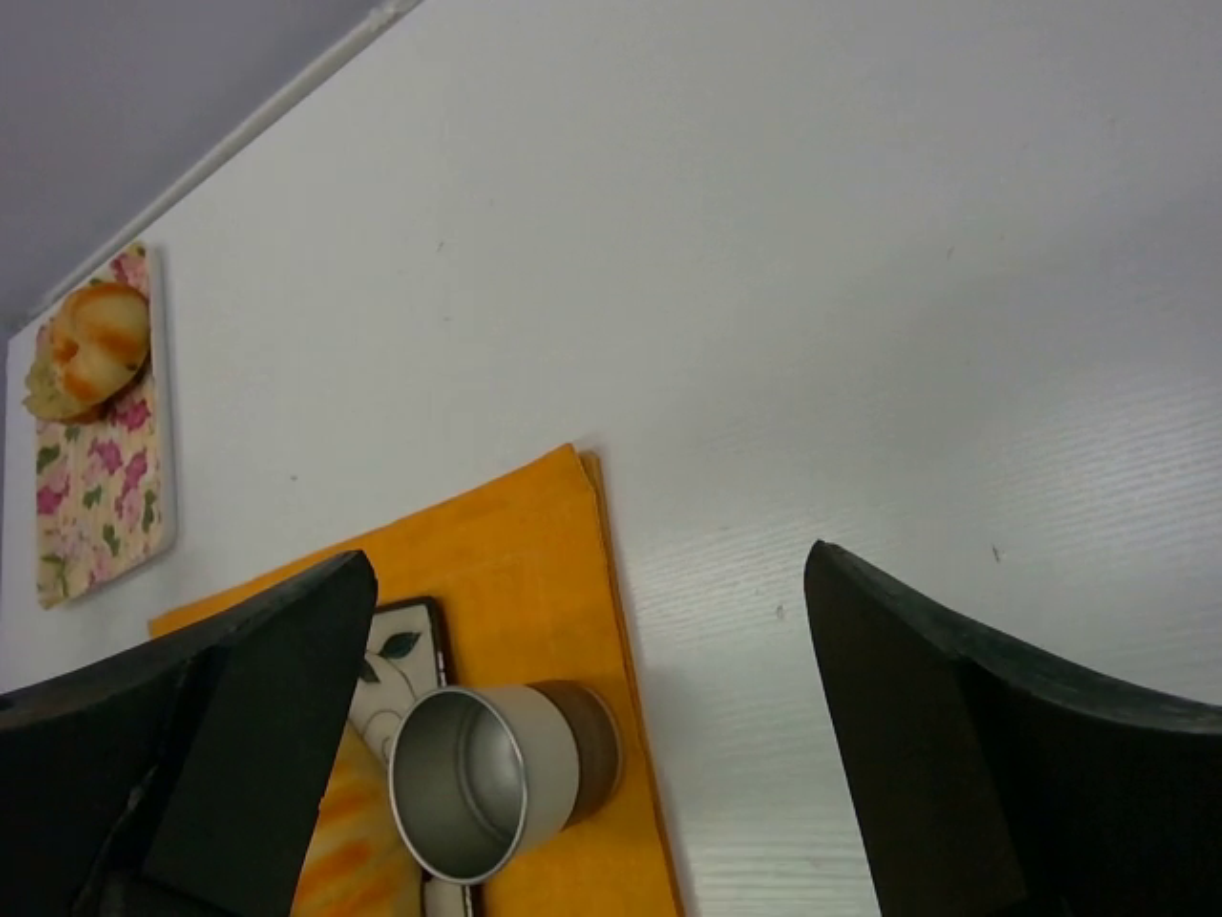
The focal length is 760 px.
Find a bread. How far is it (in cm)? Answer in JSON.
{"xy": [96, 348], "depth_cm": 62.1}
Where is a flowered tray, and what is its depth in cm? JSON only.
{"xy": [104, 472], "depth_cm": 66.6}
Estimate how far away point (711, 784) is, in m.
0.337
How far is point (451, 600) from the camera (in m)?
0.426
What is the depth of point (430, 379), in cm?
46.7
